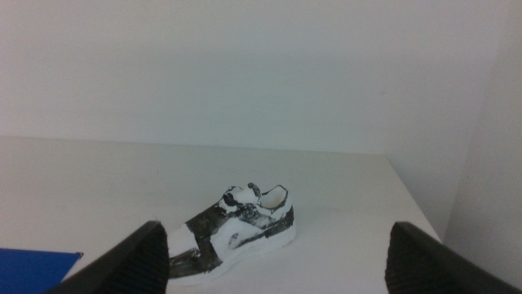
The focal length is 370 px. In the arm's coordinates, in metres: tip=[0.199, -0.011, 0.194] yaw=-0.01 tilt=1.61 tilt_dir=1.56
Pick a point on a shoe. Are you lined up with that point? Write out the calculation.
Shoe: at (236, 226)
Spot straight below the gripper: below the picture
Offset right in the picture ≈ -0.032 m
Offset up in the picture ≈ 0.217 m
Picture right, in the arm's axes = (cos(yaw), sin(yaw)) = (cos(-0.01), sin(-0.01)) = (1.000, -0.010)
Picture up, in the arm's axes = (-sin(yaw), cos(yaw)) = (0.010, 1.000)
Move = offset right × picture right + offset up × picture up = -0.032 × (1.000, -0.010) + 0.217 × (0.010, 1.000) = (-0.030, 0.217) m
Goal = tip + move = (0.199, -0.011) + (-0.030, 0.217) = (0.169, 0.206) m
Distance to move = √((-0.030)² + 0.217²) = 0.219 m
Lined up (within 0.02 m)? 0.219 ≥ 0.02, so no
